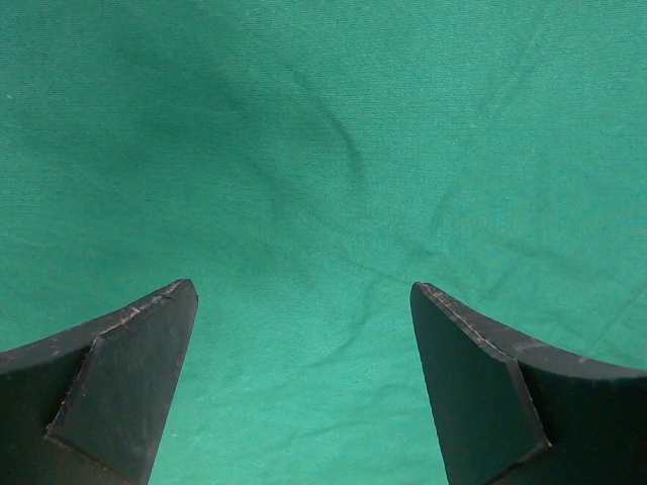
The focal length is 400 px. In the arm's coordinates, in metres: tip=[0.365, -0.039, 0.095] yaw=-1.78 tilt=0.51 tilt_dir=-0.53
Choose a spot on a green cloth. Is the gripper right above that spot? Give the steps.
Green cloth: pixel (306, 159)
Going straight down, the gripper lands at: (282, 221)
Gap right in the image ≈ 0.013 m
Gap up in the image ≈ 0.034 m
Image right, in the arm's axes = (cos(yaw), sin(yaw)) = (cos(-1.78), sin(-1.78)) = (-0.208, -0.978)
Image up, in the arm's axes = (-sin(yaw), cos(yaw)) = (0.978, -0.208)
Move = gap right × image right + gap up × image up = 0.013 × (-0.208, -0.978) + 0.034 × (0.978, -0.208) = (0.031, -0.020) m
Target = tip + move = (0.365, -0.039) + (0.031, -0.020) = (0.396, -0.059) m
Length of the move = √(0.031² + (-0.020)²) = 0.037 m
Lined up (within 0.02 m)? 0.037 ≥ 0.02, so no
